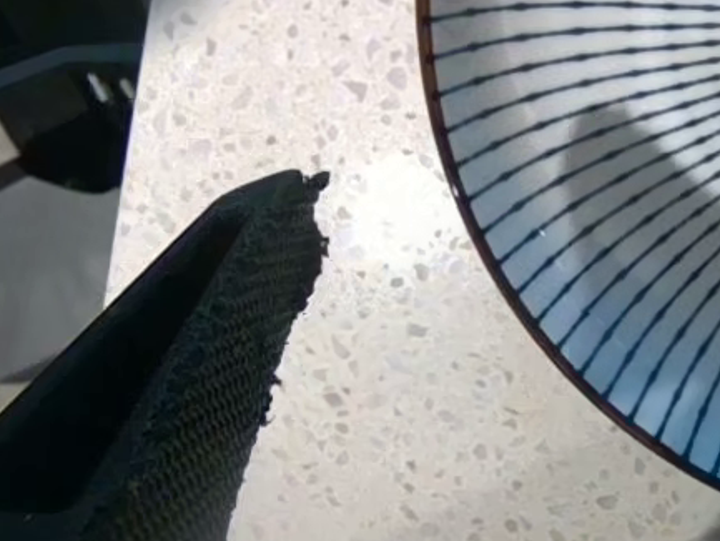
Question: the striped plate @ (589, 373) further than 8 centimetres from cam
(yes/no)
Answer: yes

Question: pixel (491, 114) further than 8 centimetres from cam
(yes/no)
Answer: yes

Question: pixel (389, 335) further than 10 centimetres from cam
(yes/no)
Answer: yes

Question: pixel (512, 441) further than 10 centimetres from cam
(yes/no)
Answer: yes

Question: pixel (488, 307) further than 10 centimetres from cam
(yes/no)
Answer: yes

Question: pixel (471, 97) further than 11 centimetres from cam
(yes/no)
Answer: yes

